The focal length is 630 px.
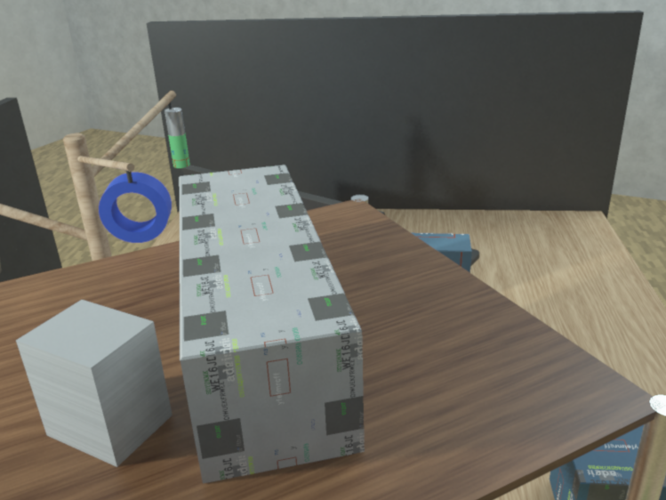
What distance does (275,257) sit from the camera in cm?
29.7

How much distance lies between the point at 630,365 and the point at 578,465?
0.870 feet

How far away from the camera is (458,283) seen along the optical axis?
394 millimetres

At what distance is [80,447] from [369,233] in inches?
9.92

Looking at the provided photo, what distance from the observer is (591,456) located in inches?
19.34

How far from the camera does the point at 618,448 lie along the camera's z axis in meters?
0.498

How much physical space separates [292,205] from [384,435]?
137mm

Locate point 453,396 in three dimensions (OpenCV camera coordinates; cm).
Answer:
(5.8, 7.0, 30.1)

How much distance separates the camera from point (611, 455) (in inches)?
19.34

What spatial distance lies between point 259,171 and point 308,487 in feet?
0.698

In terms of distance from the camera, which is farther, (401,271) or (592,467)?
(592,467)

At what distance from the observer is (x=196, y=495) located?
0.254 m

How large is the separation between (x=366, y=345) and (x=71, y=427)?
0.150m

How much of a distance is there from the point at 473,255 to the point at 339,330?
27.97 inches

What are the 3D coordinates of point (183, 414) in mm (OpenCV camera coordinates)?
(-71, 78, 297)

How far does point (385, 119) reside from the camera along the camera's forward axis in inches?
40.92

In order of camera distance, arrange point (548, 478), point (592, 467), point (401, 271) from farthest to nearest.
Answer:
point (548, 478), point (592, 467), point (401, 271)

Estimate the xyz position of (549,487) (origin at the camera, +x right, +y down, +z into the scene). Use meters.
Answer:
(0.192, 0.211, 0.557)

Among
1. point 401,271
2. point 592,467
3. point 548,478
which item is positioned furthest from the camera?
point 548,478

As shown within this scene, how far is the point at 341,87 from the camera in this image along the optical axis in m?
1.023

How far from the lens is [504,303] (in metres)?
0.371
